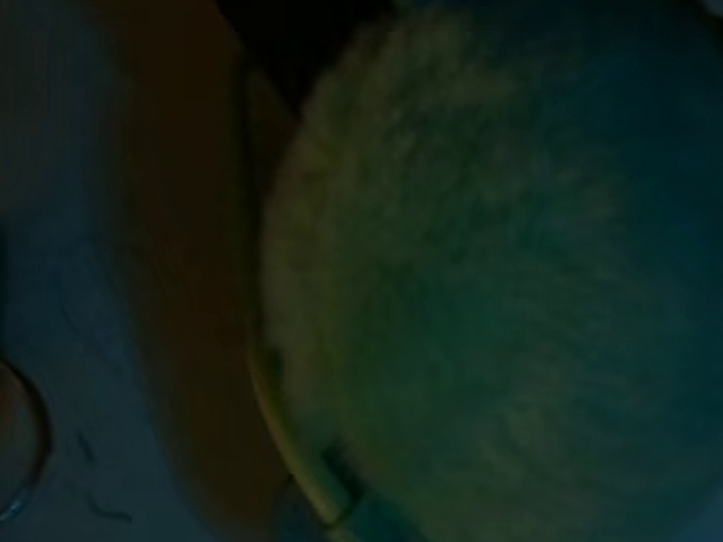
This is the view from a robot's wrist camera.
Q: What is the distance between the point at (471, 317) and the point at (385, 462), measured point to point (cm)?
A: Just about 1.6 centimetres.
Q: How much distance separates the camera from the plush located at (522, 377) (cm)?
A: Approximately 6.4 centimetres.
